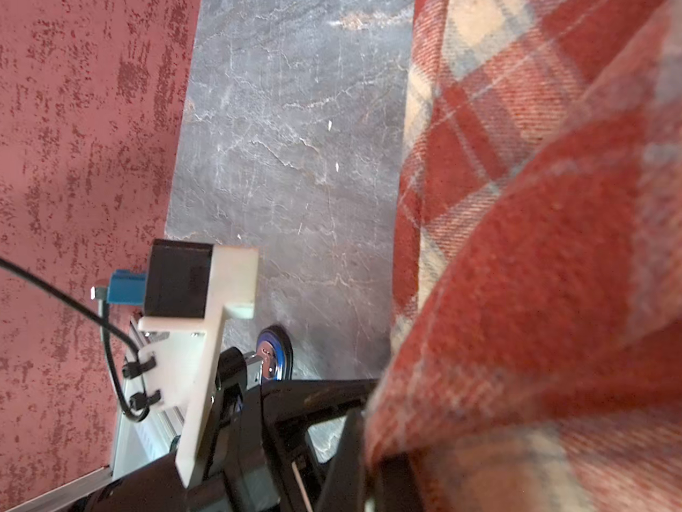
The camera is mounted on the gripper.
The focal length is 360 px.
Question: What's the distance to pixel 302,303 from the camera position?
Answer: 28.9 centimeters

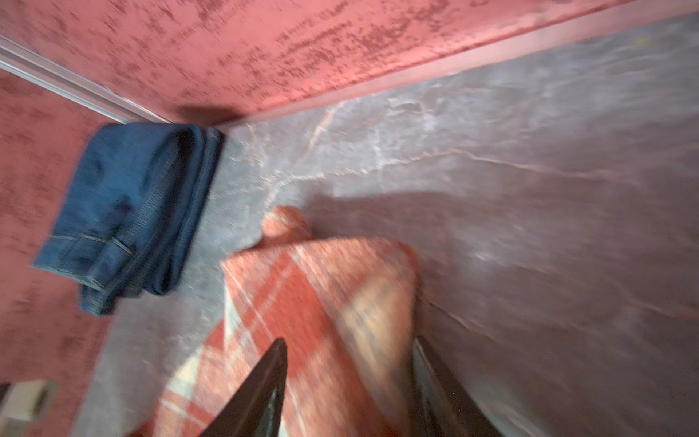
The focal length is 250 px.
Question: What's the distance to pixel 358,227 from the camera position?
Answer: 16.1 centimeters

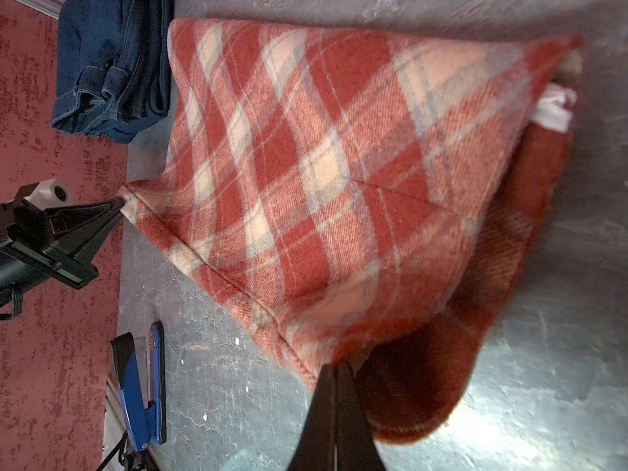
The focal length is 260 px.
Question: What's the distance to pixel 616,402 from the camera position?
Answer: 9.7 centimeters

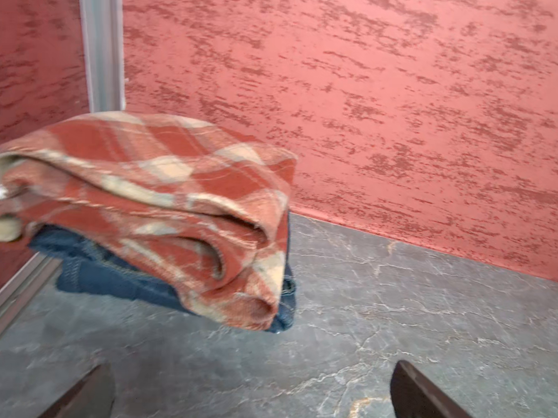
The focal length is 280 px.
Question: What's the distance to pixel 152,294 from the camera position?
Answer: 24.6 centimeters

